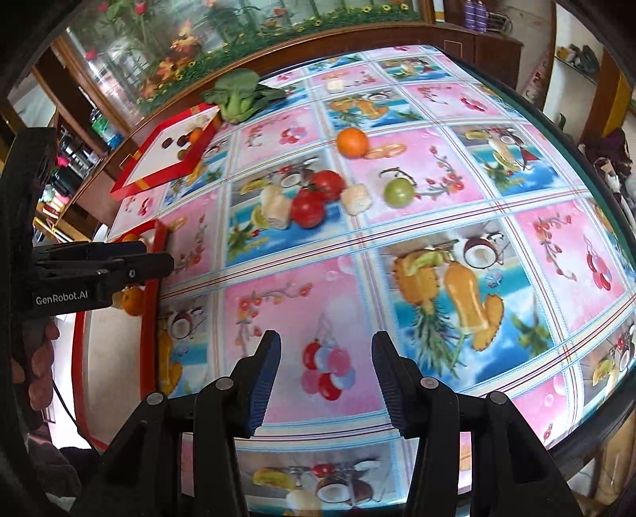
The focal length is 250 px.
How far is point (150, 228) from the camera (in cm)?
27.4
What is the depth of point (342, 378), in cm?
16.4
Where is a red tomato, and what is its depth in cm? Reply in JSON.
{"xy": [308, 210], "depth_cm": 20.7}
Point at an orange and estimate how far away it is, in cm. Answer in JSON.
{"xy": [352, 142], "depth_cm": 23.1}
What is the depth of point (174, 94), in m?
0.860
